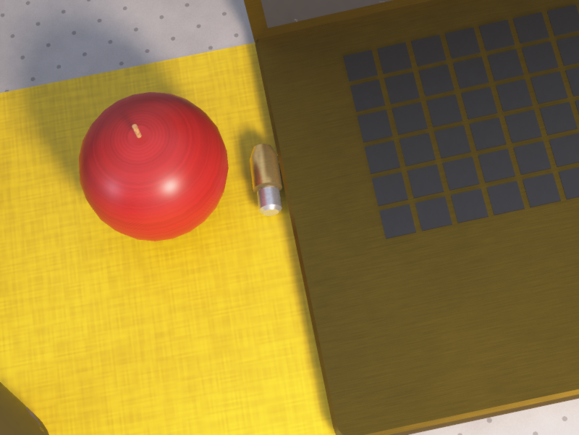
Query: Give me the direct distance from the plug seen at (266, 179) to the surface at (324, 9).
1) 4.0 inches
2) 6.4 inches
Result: 1
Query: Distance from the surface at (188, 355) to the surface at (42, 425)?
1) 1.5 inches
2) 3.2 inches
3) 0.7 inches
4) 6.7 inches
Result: 2
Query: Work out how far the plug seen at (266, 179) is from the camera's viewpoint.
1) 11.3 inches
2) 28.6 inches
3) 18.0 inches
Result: 2
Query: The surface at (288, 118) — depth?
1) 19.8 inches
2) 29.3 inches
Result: 2
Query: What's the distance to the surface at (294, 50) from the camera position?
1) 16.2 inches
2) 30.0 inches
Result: 2
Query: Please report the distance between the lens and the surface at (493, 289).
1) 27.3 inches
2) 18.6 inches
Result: 1
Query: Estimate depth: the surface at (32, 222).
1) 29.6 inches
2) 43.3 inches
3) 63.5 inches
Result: 1
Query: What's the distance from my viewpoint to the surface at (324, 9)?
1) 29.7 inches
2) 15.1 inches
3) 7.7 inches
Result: 1
